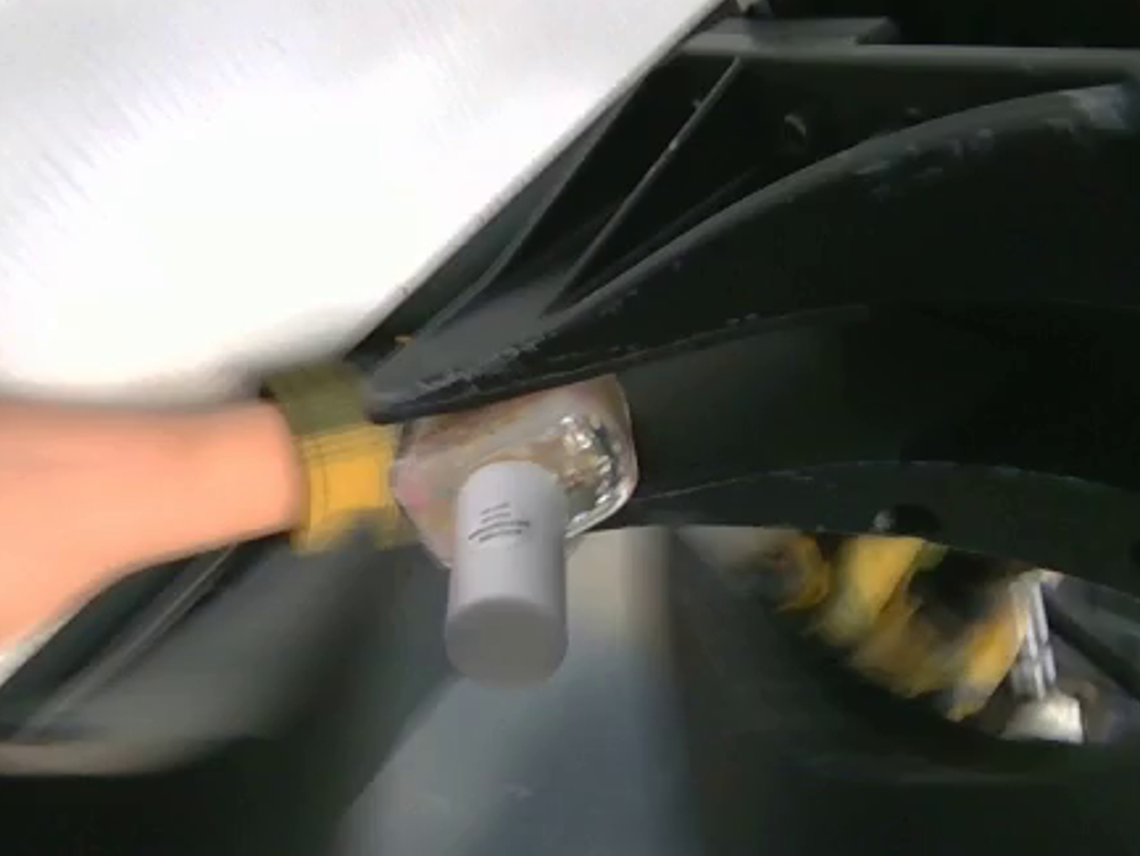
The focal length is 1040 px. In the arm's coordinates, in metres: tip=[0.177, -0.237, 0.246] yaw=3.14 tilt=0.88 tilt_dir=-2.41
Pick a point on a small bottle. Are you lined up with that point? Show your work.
Small bottle: pixel (506, 483)
Spot straight below the gripper: (462, 501)
Error right in the image ~ -0.002 m
Error up in the image ~ 0.007 m
Image right, in the arm's axes = (cos(yaw), sin(yaw)) = (cos(3.14), sin(3.14)) = (-1.000, 0.002)
Image up, in the arm's axes = (-sin(yaw), cos(yaw)) = (-0.002, -1.000)
Move = error right * image right + error up * image up = -0.002 * (-1.000, 0.002) + 0.007 * (-0.002, -1.000) = (0.002, -0.007) m
Target = tip + move = (0.177, -0.237) + (0.002, -0.007) = (0.179, -0.244) m
Length of the move = sqrt(0.002**2 + (-0.007)**2) = 0.007 m
Lined up (within 0.02 m)? 0.007 < 0.02, so yes
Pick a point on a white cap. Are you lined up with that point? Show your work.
White cap: pixel (506, 617)
Spot straight below the gripper: (462, 501)
Error right in the image ~ -0.015 m, after correcting for the viewing angle (in raw pixels, the point is right of the landing spot)
Error up in the image ~ -0.002 m
Image right, in the arm's axes = (cos(yaw), sin(yaw)) = (cos(3.14), sin(3.14)) = (-1.000, 0.002)
Image up, in the arm's axes = (-sin(yaw), cos(yaw)) = (-0.002, -1.000)
Move = error right * image right + error up * image up = -0.015 * (-1.000, 0.002) + (-0.002) * (-0.002, -1.000) = (0.015, 0.002) m
Target = tip + move = (0.177, -0.237) + (0.015, 0.002) = (0.192, -0.235) m
Length of the move = sqrt(0.015**2 + 0.002**2) = 0.015 m
Lined up (within 0.02 m)? 0.015 < 0.02, so yes
